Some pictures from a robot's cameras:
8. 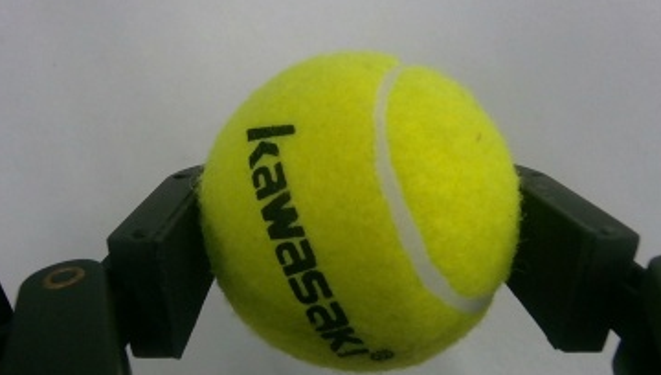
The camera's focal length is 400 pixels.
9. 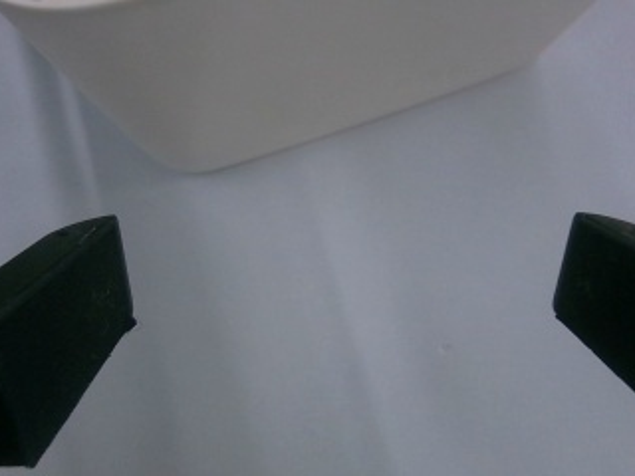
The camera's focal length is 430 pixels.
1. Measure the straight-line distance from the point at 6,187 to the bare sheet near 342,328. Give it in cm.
20.2
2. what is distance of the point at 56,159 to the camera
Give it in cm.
24.2
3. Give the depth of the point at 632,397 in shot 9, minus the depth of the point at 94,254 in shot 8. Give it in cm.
5.0
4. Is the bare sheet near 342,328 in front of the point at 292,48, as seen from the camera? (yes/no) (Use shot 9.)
no
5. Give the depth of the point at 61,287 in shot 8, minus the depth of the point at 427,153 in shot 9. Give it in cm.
-18.4
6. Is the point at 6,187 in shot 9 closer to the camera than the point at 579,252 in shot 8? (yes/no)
no
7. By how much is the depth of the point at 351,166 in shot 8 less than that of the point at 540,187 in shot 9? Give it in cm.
18.2
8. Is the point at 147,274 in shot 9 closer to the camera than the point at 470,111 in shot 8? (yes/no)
no
